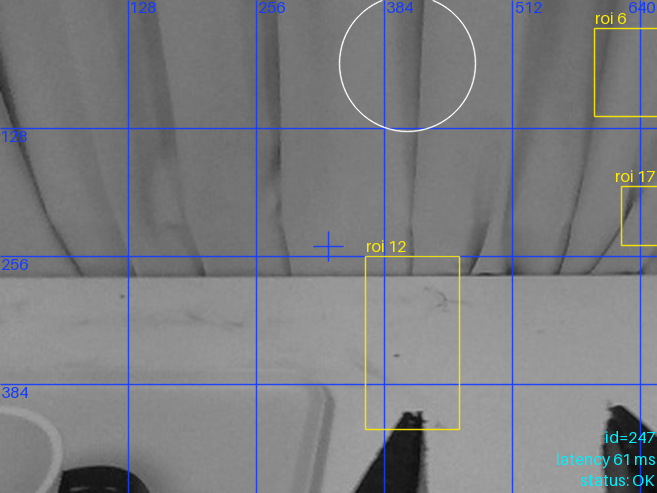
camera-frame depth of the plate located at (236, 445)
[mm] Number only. 460
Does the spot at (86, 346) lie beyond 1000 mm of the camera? nope
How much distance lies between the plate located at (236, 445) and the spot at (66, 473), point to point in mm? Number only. 147
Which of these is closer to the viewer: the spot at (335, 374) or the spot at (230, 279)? spot at (335, 374)
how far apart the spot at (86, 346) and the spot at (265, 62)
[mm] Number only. 241
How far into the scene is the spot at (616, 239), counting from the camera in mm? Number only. 560
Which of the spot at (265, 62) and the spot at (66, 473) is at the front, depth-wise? spot at (66, 473)
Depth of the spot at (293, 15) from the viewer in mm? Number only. 473
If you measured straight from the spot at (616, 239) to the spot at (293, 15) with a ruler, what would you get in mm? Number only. 296
